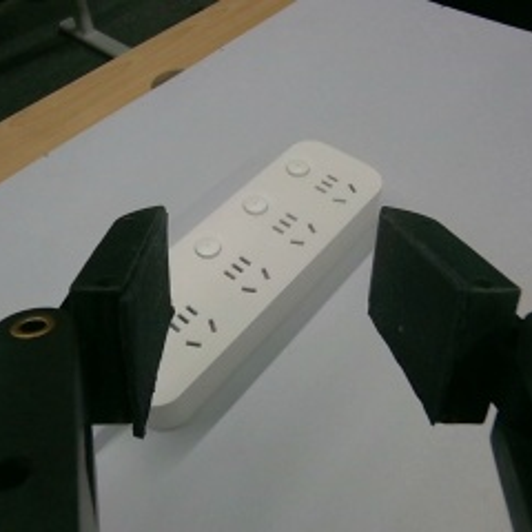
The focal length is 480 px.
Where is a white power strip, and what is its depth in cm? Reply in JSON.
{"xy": [251, 260], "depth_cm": 27.2}
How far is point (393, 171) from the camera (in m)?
0.35
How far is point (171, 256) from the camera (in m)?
0.28
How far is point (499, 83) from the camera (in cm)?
40.8
